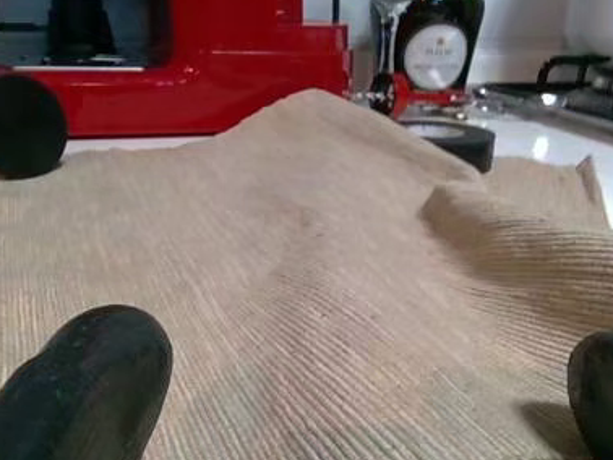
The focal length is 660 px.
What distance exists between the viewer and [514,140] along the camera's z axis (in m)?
0.481

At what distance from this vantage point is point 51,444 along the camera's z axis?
6.3 centimetres

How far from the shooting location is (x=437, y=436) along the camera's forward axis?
0.091 metres

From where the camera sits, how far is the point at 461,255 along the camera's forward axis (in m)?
0.183

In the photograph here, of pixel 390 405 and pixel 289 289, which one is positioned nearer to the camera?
pixel 390 405

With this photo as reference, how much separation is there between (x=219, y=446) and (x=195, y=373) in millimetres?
28

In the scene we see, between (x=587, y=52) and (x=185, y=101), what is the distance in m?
0.389

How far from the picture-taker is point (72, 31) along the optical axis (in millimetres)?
540

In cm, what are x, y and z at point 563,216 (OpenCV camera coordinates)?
(11.1, -0.6, 28.2)

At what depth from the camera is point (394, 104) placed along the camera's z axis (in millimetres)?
520

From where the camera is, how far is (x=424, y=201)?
246mm

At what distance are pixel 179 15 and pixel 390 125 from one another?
0.176 metres

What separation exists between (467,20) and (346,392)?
55.8cm

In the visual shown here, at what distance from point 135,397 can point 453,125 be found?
34.1 centimetres

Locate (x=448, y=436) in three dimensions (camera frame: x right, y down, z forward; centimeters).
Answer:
(2.0, 3.0, 9.1)

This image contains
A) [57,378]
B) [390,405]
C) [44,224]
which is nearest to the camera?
[57,378]

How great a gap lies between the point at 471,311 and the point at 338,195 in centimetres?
11.5

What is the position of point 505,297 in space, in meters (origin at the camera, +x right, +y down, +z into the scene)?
(0.046, 0.016, 0.151)

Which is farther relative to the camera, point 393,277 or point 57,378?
point 393,277

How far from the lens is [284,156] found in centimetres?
33.6

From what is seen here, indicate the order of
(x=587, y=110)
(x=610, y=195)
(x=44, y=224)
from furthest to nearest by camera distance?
(x=587, y=110) > (x=610, y=195) > (x=44, y=224)

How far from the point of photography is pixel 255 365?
0.129 m

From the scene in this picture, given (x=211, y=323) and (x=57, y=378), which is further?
(x=211, y=323)
